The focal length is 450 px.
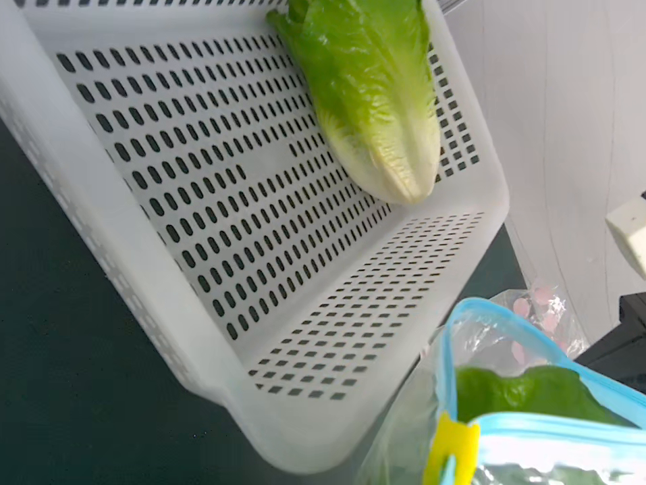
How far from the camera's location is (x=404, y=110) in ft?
1.157

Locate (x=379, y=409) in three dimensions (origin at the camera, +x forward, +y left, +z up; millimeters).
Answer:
(218, -28, -76)

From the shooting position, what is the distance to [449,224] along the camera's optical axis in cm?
40.0

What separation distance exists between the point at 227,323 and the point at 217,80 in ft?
0.514

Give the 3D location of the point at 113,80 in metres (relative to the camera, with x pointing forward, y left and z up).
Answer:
(0.294, 0.110, 0.083)

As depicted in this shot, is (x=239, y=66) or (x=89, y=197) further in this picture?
(x=239, y=66)

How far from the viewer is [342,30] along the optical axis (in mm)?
325

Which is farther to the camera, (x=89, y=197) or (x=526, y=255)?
(x=526, y=255)

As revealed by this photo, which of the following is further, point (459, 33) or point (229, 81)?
point (459, 33)

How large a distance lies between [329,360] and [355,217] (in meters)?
0.170

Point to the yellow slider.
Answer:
(449, 461)

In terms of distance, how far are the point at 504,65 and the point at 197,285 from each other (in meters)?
0.595

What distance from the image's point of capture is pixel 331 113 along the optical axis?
14.71 inches

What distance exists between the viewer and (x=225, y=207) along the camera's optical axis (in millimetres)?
317

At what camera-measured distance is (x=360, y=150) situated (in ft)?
1.238

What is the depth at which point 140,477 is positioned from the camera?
0.245 m

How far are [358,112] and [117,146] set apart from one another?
6.23 inches

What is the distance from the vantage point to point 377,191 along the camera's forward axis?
0.403m
